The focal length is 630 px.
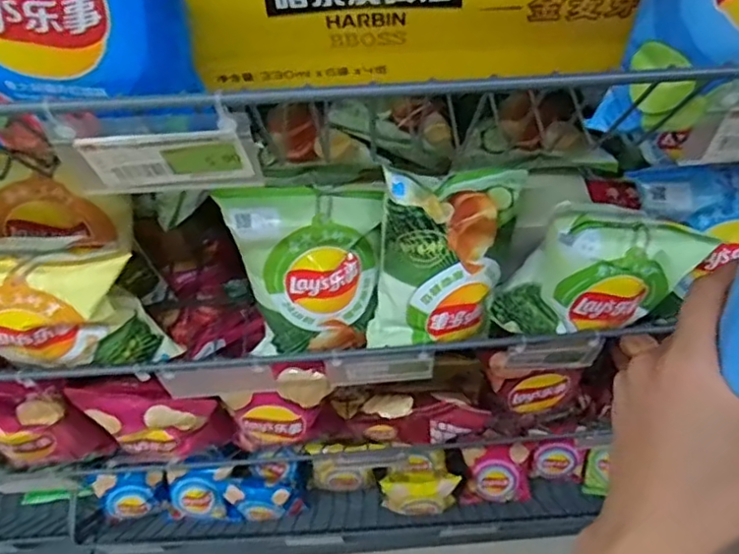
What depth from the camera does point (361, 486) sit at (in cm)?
112.6

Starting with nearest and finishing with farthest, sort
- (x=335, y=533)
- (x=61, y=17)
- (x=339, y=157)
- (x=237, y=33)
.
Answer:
(x=61, y=17)
(x=237, y=33)
(x=339, y=157)
(x=335, y=533)

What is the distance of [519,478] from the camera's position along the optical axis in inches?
42.68

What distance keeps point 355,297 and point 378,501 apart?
2.177 ft

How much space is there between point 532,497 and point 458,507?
0.132 meters

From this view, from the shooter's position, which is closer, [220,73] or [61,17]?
[61,17]

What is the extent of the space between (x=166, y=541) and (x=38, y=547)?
20.4 centimetres

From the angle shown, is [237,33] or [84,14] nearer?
[84,14]

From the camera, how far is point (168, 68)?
370mm

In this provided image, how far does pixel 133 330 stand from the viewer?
613 mm

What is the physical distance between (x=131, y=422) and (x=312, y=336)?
29.4 centimetres

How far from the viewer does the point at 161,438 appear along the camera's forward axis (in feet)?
2.596

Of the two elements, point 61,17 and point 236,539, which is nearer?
point 61,17

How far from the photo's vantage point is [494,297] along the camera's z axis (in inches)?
24.73

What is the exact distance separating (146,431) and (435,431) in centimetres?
34.5

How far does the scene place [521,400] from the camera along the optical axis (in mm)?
793

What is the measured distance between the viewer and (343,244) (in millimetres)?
563

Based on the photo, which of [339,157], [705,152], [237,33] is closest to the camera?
[705,152]

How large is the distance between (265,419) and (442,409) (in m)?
0.216

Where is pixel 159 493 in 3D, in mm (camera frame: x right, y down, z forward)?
(-353, 366, 1103)

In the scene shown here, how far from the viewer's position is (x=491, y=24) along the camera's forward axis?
0.415 meters

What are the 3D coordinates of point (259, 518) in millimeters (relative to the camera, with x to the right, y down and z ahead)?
(-184, 405, 1088)

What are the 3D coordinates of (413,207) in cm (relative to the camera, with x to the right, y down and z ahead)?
(3.7, -5.9, 52.6)
